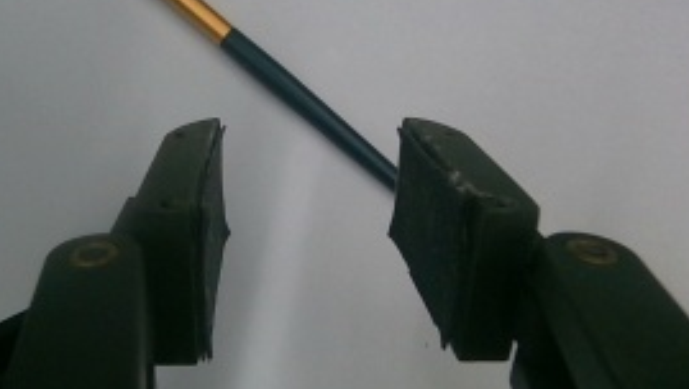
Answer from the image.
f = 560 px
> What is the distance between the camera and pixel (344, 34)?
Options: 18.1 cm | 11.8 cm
18.1 cm
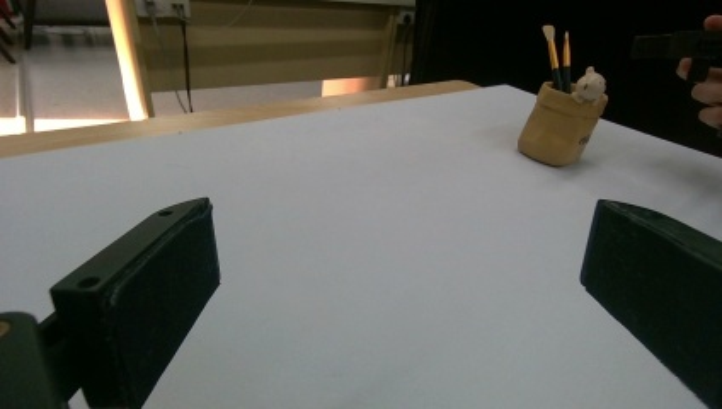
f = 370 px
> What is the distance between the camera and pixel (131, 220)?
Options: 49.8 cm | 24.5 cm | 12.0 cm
24.5 cm
